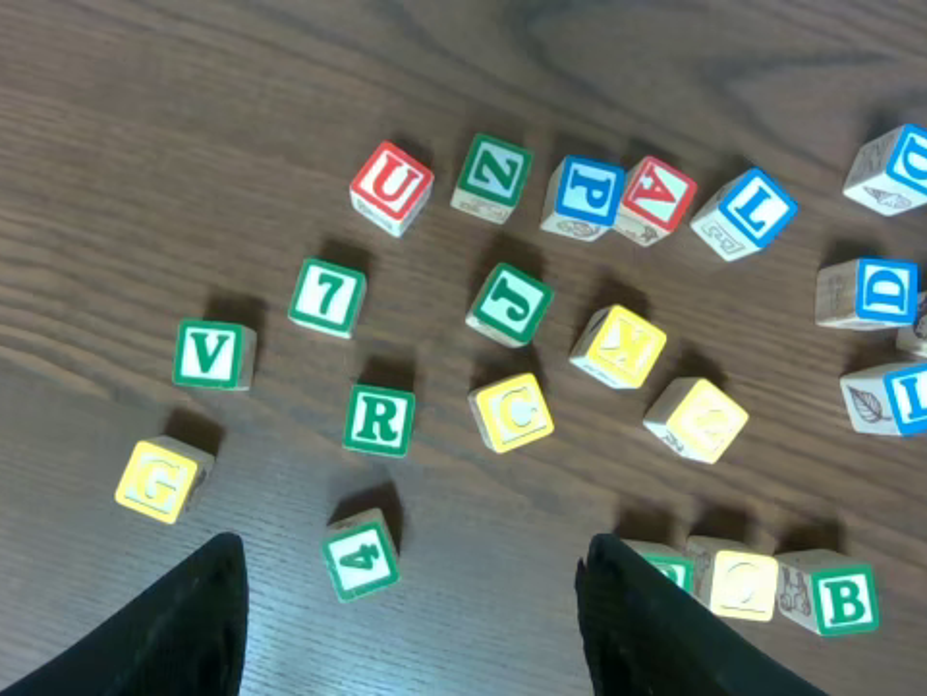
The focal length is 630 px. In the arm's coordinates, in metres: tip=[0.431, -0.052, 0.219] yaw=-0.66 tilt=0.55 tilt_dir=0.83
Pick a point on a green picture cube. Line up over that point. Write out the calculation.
Green picture cube: at (375, 428)
Where the gripper would land: (381, 457)
Gap right in the image ≈ -0.003 m
Gap up in the image ≈ 0.015 m
Image right, in the arm's axes = (cos(yaw), sin(yaw)) = (cos(-0.66), sin(-0.66)) = (0.790, -0.613)
Image up, in the arm's axes = (-sin(yaw), cos(yaw)) = (0.613, 0.790)
Move = gap right * image right + gap up * image up = -0.003 * (0.790, -0.613) + 0.015 * (0.613, 0.790) = (0.007, 0.014) m
Target = tip + move = (0.431, -0.052) + (0.007, 0.014) = (0.438, -0.038) m
Length of the move = sqrt(0.007^2 + 0.014^2) = 0.016 m
Lined up to begin with (within 0.02 m)? 0.016 < 0.02, so yes
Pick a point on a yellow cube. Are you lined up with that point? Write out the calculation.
Yellow cube: at (508, 403)
Where the gripper would land: (381, 457)
Gap right in the image ≈ 0.058 m
Gap up in the image ≈ 0.028 m
Image right, in the arm's axes = (cos(yaw), sin(yaw)) = (cos(-0.66), sin(-0.66)) = (0.790, -0.613)
Image up, in the arm's axes = (-sin(yaw), cos(yaw)) = (0.613, 0.790)
Move = gap right * image right + gap up * image up = 0.058 * (0.790, -0.613) + 0.028 * (0.613, 0.790) = (0.063, -0.013) m
Target = tip + move = (0.431, -0.052) + (0.063, -0.013) = (0.494, -0.065) m
Length of the move = sqrt(0.063^2 + (-0.013)^2) = 0.064 m
Lined up (within 0.02 m)? 0.064 >= 0.02, so no
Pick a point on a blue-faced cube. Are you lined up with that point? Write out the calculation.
Blue-faced cube: at (902, 165)
Where the gripper would land: (381, 457)
Gap right in the image ≈ 0.253 m
Gap up in the image ≈ 0.147 m
Image right, in the arm's axes = (cos(yaw), sin(yaw)) = (cos(-0.66), sin(-0.66)) = (0.790, -0.613)
Image up, in the arm's axes = (-sin(yaw), cos(yaw)) = (0.613, 0.790)
Move = gap right * image right + gap up * image up = 0.253 * (0.790, -0.613) + 0.147 * (0.613, 0.790) = (0.290, -0.039) m
Target = tip + move = (0.431, -0.052) + (0.290, -0.039) = (0.721, -0.091) m
Length of the move = sqrt(0.290^2 + (-0.039)^2) = 0.293 m
Lined up (within 0.02 m)? 0.293 >= 0.02, so no
